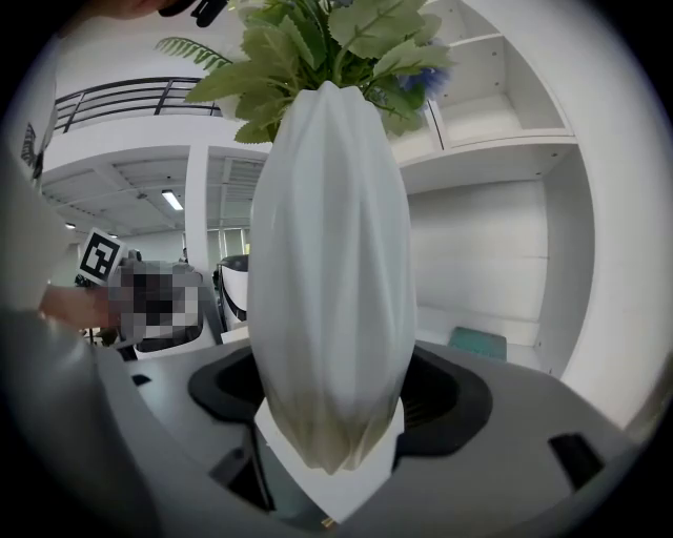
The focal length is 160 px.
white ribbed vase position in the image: 328,273
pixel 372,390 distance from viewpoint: 7.1 centimeters
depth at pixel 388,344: 7.0 centimeters
